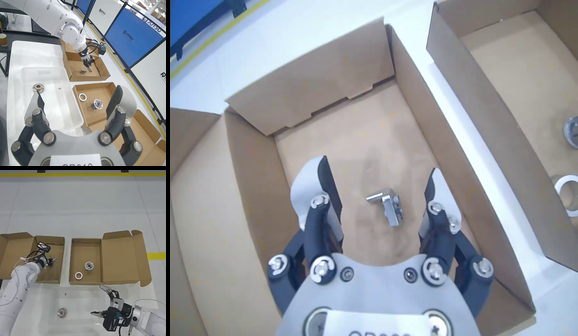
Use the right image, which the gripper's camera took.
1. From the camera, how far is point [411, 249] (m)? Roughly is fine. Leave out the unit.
0.18
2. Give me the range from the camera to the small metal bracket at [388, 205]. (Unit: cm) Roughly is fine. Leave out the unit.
17
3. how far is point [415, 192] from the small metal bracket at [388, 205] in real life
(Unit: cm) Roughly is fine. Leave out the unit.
4
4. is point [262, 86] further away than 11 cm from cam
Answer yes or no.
yes
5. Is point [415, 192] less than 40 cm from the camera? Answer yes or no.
yes
